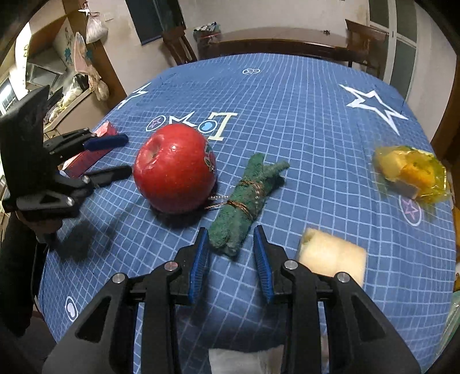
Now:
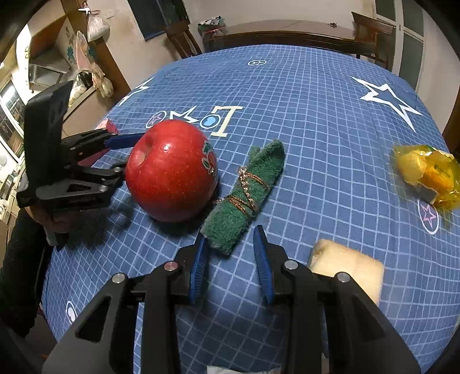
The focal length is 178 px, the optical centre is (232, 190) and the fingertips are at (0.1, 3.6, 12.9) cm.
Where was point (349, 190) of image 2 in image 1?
[333, 186]
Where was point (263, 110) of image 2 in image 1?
[256, 116]
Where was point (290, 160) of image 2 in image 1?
[280, 161]
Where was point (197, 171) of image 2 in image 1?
[200, 168]
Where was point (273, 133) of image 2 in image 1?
[265, 137]
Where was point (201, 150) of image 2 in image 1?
[204, 151]
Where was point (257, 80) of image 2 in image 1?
[251, 88]
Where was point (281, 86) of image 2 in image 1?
[273, 94]
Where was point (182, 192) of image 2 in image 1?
[187, 185]
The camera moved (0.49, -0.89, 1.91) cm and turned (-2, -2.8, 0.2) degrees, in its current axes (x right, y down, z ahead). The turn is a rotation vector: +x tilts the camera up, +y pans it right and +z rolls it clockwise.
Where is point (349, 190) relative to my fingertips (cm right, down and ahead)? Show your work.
Match in image 1: (333, 186)
Lens distortion: large, but it mostly cancels out here
With the camera's turn undone = (333, 186) rotated by (2, 2.8, -0.2) degrees = (345, 179)
Shift in y = 179 - 190 = -11 px
Pixels from centre = 179 - 190 = -11 px
Depth = (focal length * move down - pixels from centre * move ahead) / shift = (178 * (-0.89) - (-11) * 1.91) / (-11) = (-158.42 - (-21.01)) / (-11) = -137.41 / (-11) = 12.5 cm
Right of the camera ≈ 9.8 cm
Down from the camera ≈ -0.1 cm
From the fingertips = (right, down, depth) - fingertips = (9.8, -0.1, 12.5) - (0.1, 3.6, 12.9) = (9.7, -3.7, -0.4) cm
Between the fingers? no
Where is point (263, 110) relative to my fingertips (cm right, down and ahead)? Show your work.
Match in image 1: (256, 116)
Lens distortion: small
With the camera's turn undone = (256, 116) rotated by (2, 2.8, -0.2) degrees = (265, 108)
Shift in x = 265 - 263 = 2 px, too small to triangulate
Depth by eye ≈ 20.7 cm
Right of the camera ≈ 4.0 cm
Down from the camera ≈ -10.3 cm
From the fingertips = (right, down, depth) - fingertips = (4.0, -10.3, 20.7) - (0.1, 3.6, 12.9) = (3.9, -13.9, 7.8) cm
Between the fingers? no
